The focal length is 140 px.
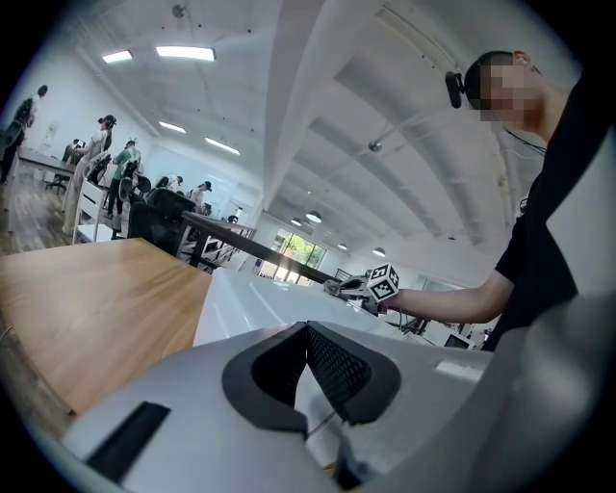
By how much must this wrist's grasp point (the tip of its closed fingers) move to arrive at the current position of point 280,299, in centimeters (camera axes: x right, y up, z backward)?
(-5.6, -4.1, -14.0)

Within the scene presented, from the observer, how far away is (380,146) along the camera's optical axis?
66.23 inches

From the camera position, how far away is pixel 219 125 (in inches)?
131.53

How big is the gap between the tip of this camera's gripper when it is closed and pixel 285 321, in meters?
0.098

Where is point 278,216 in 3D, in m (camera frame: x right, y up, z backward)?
(-1.238, 1.344, -6.120)

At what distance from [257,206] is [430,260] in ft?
21.528

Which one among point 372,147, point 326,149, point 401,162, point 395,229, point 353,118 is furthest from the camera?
point 395,229

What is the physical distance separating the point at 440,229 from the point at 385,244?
7.079ft

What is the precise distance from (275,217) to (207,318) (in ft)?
20.351

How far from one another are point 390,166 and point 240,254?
479.7 cm

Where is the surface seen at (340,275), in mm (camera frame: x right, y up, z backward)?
(1337, -1166, -5797)

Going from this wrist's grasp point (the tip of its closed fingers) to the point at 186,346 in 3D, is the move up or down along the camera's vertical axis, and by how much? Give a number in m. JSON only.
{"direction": "down", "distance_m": 0.204}

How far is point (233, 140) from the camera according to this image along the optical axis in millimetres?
3778

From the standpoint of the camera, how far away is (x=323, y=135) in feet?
8.882

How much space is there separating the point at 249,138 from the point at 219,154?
1390 mm

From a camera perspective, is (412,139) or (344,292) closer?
(344,292)

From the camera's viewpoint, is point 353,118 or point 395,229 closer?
point 353,118

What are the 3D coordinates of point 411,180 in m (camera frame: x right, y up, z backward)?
(2.420, 1.559, -2.796)

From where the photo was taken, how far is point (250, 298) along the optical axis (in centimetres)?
20.4

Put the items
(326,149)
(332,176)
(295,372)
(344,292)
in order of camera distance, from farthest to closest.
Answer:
1. (332,176)
2. (326,149)
3. (344,292)
4. (295,372)

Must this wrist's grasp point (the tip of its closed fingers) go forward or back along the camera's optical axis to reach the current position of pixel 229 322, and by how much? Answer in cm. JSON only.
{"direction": "forward", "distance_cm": 5.5}

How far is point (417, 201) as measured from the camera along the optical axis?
3.325 m

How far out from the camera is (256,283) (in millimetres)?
270

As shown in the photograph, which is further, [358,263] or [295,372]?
[358,263]

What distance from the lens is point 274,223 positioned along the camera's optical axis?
610.7 cm

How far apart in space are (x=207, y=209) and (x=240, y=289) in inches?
219.58

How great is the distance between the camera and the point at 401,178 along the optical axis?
9.522 feet
